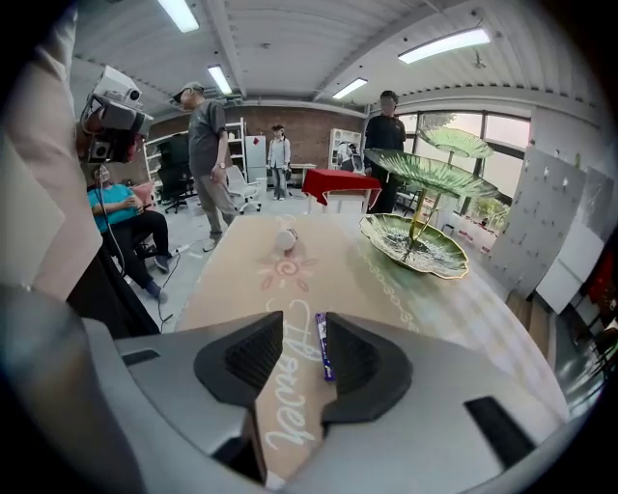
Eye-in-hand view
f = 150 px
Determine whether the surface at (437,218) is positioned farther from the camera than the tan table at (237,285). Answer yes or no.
Yes

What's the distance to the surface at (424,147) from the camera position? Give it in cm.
Approx. 261.3 cm

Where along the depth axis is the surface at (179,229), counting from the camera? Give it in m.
Approx. 1.951 m

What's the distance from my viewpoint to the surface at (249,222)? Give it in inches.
Approx. 15.9 in

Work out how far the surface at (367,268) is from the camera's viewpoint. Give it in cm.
Approx. 25.5 cm

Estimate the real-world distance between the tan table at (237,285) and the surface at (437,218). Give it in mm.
Approx. 3204 mm

